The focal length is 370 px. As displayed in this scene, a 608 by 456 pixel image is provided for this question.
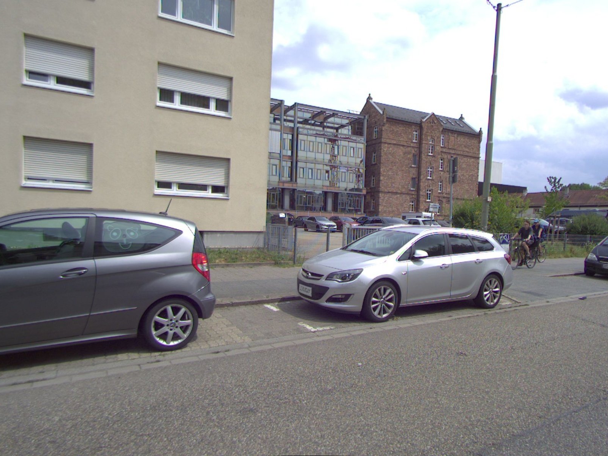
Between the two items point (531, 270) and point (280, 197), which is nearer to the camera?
point (531, 270)

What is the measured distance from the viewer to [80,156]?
1154cm

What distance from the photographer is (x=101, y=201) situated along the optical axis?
38.5 ft

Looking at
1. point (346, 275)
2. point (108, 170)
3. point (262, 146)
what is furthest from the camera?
point (262, 146)

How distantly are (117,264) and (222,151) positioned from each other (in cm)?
969

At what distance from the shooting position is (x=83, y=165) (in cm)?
1161

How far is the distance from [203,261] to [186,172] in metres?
8.82

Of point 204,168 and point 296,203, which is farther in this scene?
point 296,203

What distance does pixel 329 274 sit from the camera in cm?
600

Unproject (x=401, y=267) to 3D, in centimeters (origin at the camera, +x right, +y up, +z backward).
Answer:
(160, -62, -605)

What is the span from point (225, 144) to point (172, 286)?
969cm

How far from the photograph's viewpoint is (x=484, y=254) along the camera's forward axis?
283 inches

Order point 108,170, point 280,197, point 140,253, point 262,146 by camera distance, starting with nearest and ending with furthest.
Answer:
1. point 140,253
2. point 108,170
3. point 262,146
4. point 280,197

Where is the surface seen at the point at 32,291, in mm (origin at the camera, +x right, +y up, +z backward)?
(-2626, -593, -3675)

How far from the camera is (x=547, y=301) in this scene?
774 cm

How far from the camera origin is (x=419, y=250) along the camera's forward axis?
615 cm

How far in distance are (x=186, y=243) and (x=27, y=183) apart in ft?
30.3

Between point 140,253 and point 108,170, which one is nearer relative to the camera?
point 140,253

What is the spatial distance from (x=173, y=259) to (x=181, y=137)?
363 inches

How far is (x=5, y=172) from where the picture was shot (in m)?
10.7

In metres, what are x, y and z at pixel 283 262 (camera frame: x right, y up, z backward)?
(-0.60, -0.99, -11.32)

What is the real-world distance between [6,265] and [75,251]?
0.57 meters

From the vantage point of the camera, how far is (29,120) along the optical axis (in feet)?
35.6
